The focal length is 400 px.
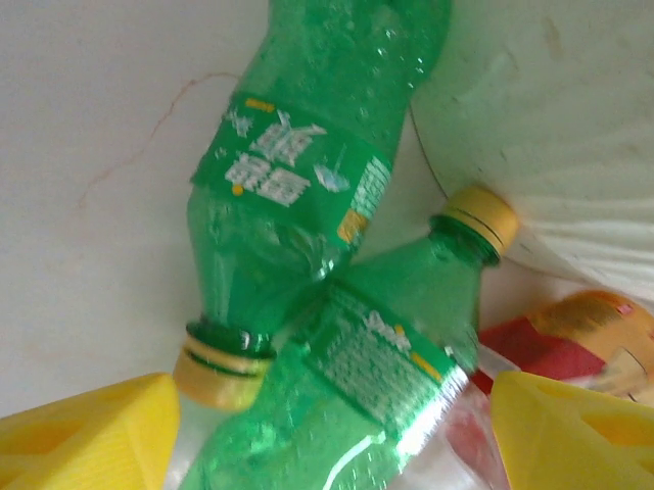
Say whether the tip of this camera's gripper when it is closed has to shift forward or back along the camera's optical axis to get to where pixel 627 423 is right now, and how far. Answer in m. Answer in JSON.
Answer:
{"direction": "back", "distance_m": 0.024}

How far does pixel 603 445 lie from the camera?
0.197ft

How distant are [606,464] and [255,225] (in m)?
0.091

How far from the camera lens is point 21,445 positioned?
0.066 metres

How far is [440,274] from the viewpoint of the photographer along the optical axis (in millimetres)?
139

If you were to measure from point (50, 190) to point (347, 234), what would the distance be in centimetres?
11.0

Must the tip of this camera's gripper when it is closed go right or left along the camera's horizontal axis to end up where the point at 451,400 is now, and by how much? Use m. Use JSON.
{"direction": "right", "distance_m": 0.040}

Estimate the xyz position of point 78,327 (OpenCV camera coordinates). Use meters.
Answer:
(-0.093, 0.031, 0.149)

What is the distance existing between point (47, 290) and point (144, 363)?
44 mm

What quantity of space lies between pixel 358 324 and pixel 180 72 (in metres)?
0.116

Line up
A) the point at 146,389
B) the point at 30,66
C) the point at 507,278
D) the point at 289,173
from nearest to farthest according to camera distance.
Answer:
the point at 146,389 < the point at 289,173 < the point at 30,66 < the point at 507,278

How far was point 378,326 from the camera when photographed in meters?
0.127

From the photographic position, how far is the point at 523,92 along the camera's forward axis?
11.7 centimetres

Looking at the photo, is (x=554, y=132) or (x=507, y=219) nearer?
(x=554, y=132)

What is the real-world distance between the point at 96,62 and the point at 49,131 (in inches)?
1.19

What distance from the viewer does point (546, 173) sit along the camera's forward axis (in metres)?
0.124

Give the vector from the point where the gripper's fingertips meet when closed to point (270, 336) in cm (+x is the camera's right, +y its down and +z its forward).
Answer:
(-2.0, -0.5, 3.7)

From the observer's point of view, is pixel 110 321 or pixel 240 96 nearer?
pixel 240 96

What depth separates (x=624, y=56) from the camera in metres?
0.087

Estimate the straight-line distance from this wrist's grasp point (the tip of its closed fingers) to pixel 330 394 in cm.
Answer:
3.2

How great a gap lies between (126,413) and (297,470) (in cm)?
6.8

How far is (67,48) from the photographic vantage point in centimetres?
14.3

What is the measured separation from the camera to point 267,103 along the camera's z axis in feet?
0.378

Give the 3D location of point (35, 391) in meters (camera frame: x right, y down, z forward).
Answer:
(-0.108, 0.054, 0.146)

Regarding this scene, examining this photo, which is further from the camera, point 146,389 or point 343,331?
point 343,331

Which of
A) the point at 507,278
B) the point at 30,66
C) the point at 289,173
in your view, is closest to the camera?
the point at 289,173

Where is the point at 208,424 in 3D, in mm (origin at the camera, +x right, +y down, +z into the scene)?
(-49, 74, 165)
